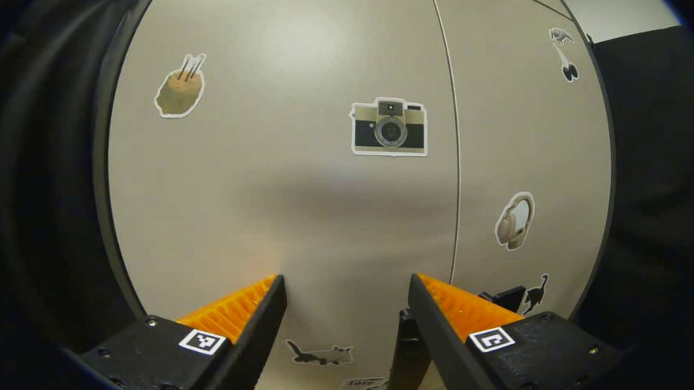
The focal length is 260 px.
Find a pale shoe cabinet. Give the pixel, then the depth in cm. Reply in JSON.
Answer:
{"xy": [283, 141], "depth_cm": 15.1}

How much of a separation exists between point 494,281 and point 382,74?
0.710 feet

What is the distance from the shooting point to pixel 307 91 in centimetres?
14.8

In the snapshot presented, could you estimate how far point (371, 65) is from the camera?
151 mm

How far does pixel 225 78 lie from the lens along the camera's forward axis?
0.14 m

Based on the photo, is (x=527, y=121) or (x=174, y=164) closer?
(x=174, y=164)

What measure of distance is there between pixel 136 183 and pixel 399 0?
263mm

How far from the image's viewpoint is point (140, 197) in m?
0.14

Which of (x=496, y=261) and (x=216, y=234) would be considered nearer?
(x=216, y=234)

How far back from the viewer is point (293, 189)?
6.12 inches

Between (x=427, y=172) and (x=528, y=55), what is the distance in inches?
7.19

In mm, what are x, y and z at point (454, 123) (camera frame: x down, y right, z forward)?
(-58, 79, 166)

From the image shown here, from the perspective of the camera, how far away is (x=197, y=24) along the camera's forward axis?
128 millimetres

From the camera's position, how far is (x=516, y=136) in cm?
17.7

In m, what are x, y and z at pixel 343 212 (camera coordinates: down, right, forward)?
(0.013, -0.003, 0.162)

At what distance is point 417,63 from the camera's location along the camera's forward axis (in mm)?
155

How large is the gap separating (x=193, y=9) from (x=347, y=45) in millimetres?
141
